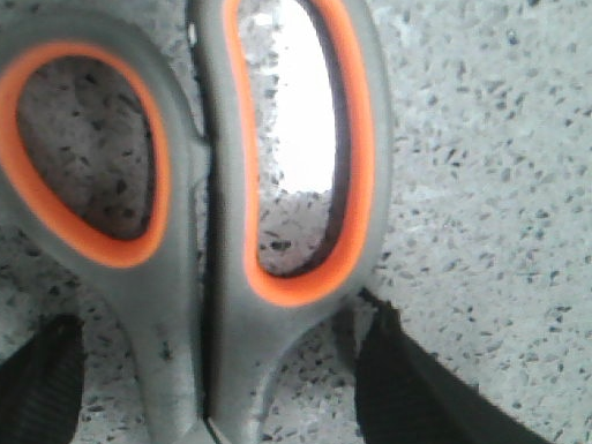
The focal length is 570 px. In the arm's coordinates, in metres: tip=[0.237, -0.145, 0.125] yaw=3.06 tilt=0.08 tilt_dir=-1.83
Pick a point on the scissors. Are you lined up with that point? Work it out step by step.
Scissors: at (205, 378)
Spot straight below the gripper: (221, 358)
Gap right in the picture ≈ -0.003 m
Gap up in the picture ≈ -0.006 m
Picture right, in the arm's axes = (cos(yaw), sin(yaw)) = (cos(3.06), sin(3.06)) = (-0.997, 0.082)
Picture up, in the arm's axes = (-sin(yaw), cos(yaw)) = (-0.082, -0.997)
Move = gap right × picture right + gap up × picture up = -0.003 × (-0.997, 0.082) + (-0.006) × (-0.082, -0.997) = (0.003, 0.006) m
Target = tip + move = (0.237, -0.145) + (0.003, 0.006) = (0.240, -0.139) m
Distance to move = √(0.003² + 0.006²) = 0.007 m
Lined up (within 0.02 m)? 0.007 < 0.02, so yes
